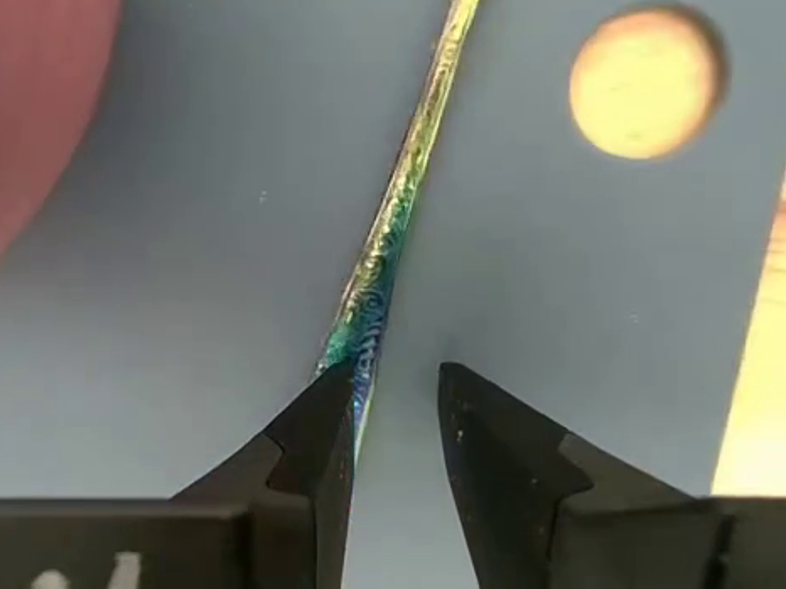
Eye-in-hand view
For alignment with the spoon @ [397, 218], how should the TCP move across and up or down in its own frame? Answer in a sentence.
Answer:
Move 0.002m to the left and 0.031m up.
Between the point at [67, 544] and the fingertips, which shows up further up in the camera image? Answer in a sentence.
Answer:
In the camera image, the fingertips appear further up.
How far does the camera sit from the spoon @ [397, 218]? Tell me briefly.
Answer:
0.106m.
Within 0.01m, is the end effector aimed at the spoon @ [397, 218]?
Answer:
No
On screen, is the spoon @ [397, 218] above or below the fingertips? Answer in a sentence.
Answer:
The spoon @ [397, 218] appears above the fingertips in the camera image.
